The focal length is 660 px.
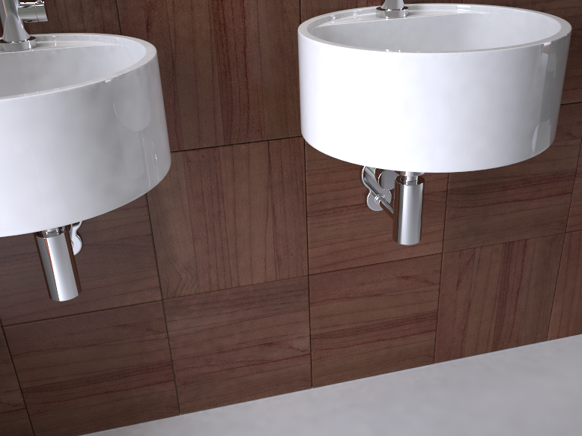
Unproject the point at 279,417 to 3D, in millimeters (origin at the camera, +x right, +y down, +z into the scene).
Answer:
(-26, 456, 1497)

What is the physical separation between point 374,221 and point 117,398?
68 centimetres

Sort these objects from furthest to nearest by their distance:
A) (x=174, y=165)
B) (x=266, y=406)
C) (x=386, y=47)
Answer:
(x=266, y=406)
(x=174, y=165)
(x=386, y=47)

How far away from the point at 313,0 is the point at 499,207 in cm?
63

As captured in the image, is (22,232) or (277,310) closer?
(22,232)

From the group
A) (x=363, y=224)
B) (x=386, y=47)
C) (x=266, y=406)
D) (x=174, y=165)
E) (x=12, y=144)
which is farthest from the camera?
(x=266, y=406)

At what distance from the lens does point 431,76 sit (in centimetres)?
88

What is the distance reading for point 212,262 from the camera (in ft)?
4.49

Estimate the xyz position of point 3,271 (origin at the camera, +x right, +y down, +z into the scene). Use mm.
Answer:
(-548, 103, 1263)

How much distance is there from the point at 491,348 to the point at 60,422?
1048mm

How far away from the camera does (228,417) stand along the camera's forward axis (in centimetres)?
150

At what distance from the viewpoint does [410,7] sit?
48.3 inches

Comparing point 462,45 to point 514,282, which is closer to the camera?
point 462,45

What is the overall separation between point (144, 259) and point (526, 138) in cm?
76

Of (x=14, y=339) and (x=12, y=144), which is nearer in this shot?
(x=12, y=144)

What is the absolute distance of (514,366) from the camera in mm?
1626

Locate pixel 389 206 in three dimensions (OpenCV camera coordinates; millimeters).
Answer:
(198, -24, 1340)

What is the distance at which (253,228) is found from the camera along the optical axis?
1.36m

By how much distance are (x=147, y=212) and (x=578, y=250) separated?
1.03m

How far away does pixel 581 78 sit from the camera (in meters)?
1.41

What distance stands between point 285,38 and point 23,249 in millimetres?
627

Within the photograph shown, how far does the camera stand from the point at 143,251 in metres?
1.32

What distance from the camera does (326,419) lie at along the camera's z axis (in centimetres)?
149
